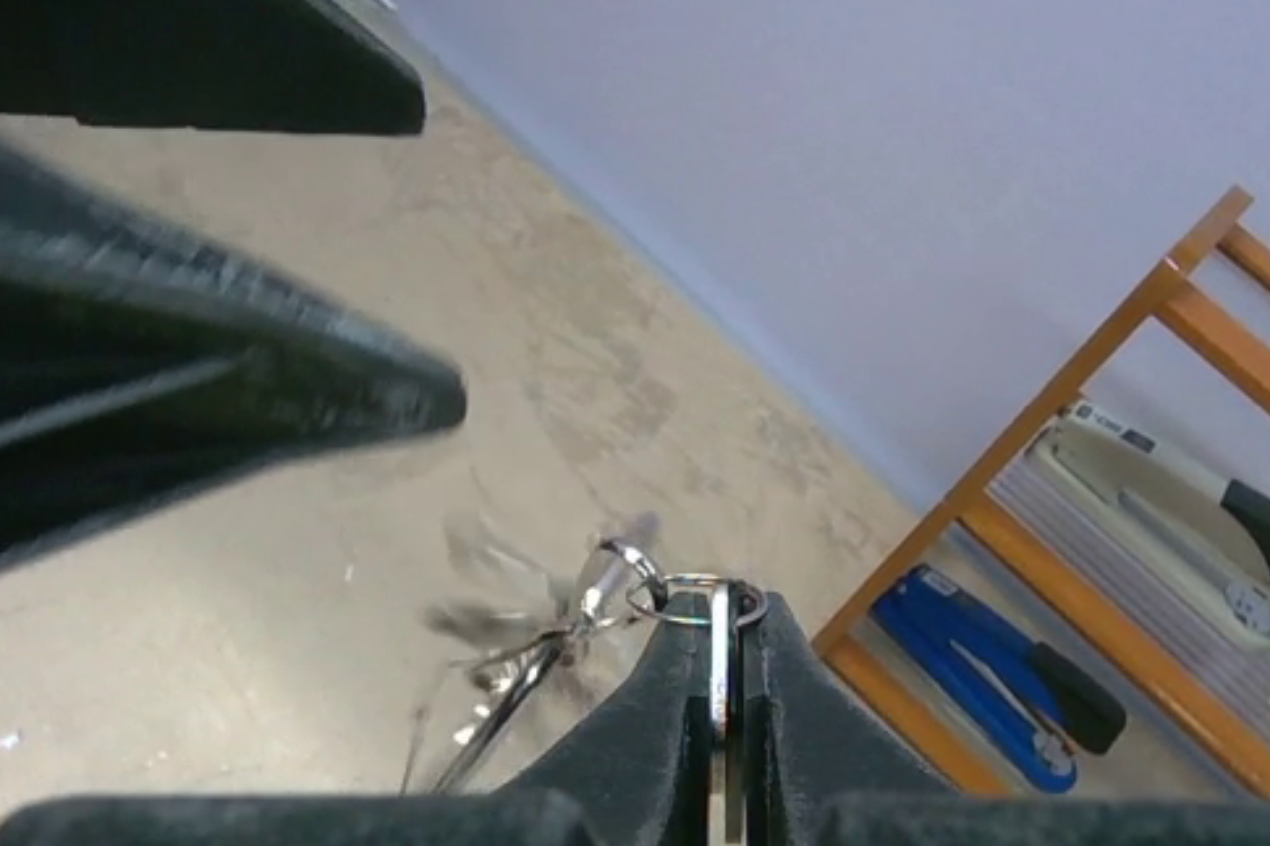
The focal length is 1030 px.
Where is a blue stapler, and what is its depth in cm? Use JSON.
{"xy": [1048, 711], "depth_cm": 57.3}
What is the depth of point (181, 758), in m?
0.421
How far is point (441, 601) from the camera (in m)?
0.514
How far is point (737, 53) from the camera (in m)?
0.670
